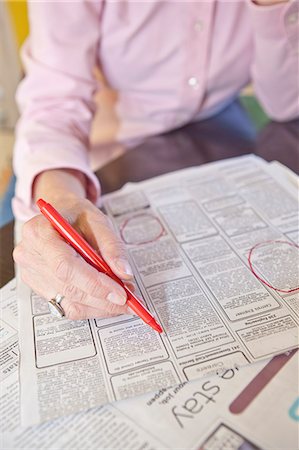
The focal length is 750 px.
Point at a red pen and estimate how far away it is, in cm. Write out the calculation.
Location: (93, 259)
Endpoints: (38, 200), (161, 332)
Size in pixels = √((161 - 38)² + (332 - 200)²) = 180 px
Actual size ≈ 13.3 cm
Depth = focal length × actual size / size in pixels = 750 × 13.3 / 180 = 55.4 cm
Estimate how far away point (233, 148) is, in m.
0.770
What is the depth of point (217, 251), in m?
0.602
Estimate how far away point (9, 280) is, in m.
0.604
